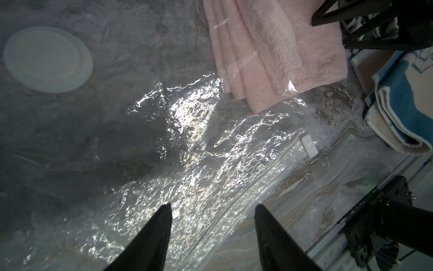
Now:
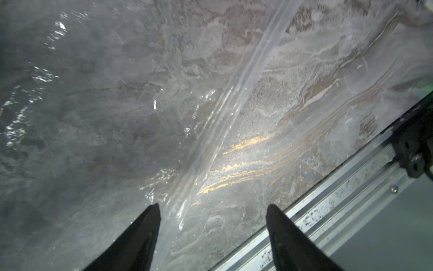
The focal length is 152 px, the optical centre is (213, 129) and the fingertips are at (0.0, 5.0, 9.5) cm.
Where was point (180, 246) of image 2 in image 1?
out of view
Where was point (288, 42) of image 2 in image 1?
[272, 139]
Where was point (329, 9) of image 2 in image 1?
[304, 116]
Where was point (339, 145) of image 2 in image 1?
[305, 233]
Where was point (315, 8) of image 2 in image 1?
[294, 115]
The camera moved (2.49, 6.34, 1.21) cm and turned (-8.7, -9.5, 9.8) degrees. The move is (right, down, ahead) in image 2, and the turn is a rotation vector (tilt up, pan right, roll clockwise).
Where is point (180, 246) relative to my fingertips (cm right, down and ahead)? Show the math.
Same point in image 1: out of view, so can't triangulate
Depth ≈ 17.2 cm
Right of the camera ≈ -3.8 cm
Down from the camera ≈ 12.5 cm
From the fingertips = (right, down, depth) - fingertips = (-3.8, 12.5, 17.2) - (0.0, 5.0, 9.5) = (-3.8, 7.5, 7.7) cm
Is that point where the fingertips would close? no
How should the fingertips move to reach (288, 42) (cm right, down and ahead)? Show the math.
Same point in image 1: (272, 139)
Lens distortion: small, but non-square pixels can throw off triangulation
Depth ≈ 18.4 cm
Right of the camera ≈ 9.0 cm
Down from the camera ≈ -9.9 cm
From the fingertips = (right, down, depth) - fingertips = (9.0, -9.9, 18.4) - (0.0, 5.0, 9.5) = (9.0, -14.9, 8.9) cm
Is that point where the fingertips would close? no
